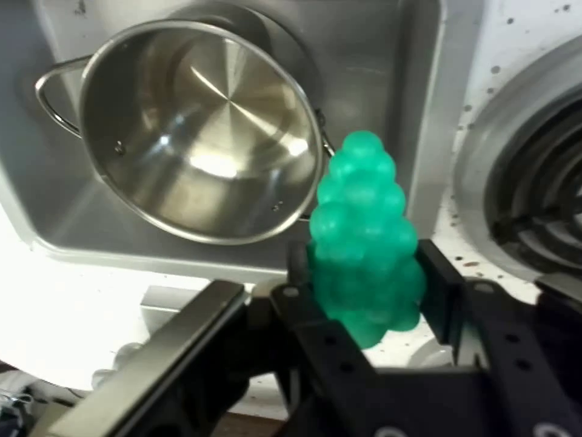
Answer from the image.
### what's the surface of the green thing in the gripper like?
It's bumpy, covered in rounded lobes like a bunch of grapes.

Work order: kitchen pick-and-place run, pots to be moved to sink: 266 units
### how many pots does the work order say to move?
266 units

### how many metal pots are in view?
Just one

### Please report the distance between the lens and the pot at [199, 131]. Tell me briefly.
27.6cm from the camera.

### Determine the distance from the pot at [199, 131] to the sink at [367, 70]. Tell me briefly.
Around 10.7cm, point to point.

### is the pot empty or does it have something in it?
The pot is empty.

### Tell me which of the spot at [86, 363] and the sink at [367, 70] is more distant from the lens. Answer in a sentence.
My answer is the spot at [86, 363].

